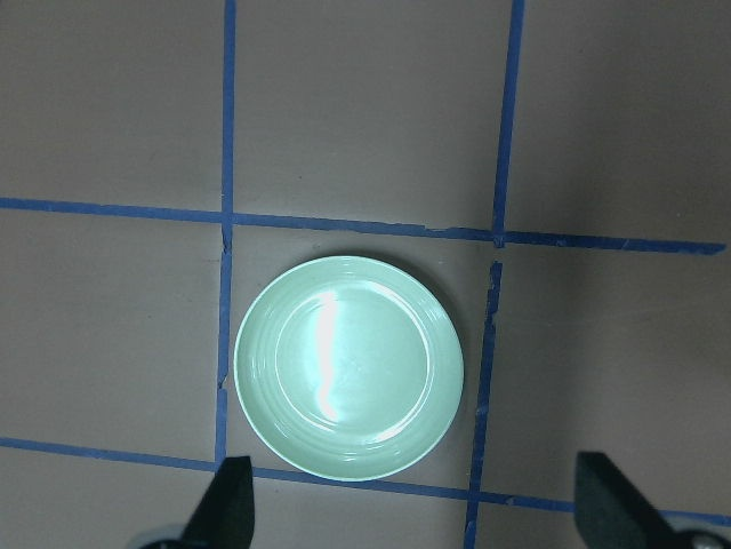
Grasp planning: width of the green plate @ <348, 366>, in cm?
20.7 centimetres
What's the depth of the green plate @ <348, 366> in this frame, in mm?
485 millimetres
